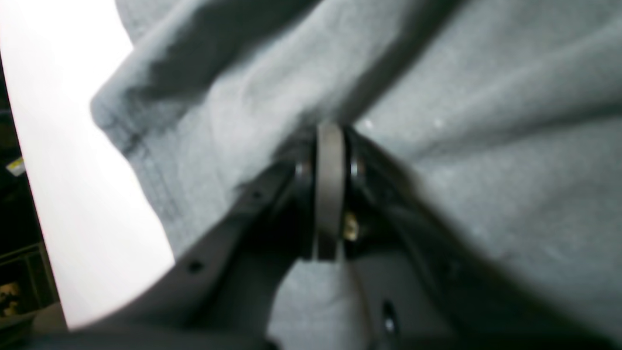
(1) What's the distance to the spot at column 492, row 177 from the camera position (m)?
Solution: 0.099 metres from the camera.
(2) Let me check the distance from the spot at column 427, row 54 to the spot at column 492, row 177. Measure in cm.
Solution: Just about 4.6 centimetres.
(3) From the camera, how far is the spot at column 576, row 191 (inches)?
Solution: About 3.6 inches from the camera.
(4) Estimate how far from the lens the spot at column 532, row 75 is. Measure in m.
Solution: Looks like 0.090 metres.
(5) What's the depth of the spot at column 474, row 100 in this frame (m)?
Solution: Close to 0.098 metres.
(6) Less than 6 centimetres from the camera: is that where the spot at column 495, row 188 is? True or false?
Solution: false
